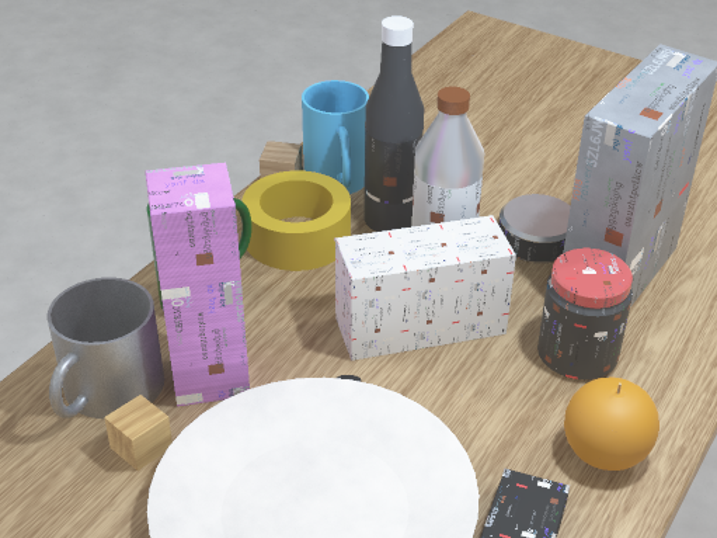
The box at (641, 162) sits 37.7 in from the camera.
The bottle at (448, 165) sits 41.0 in from the camera.
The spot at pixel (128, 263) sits 98.4 in from the camera.
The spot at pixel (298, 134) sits 115.3 in from the camera.
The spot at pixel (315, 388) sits 38.9 in from the camera.
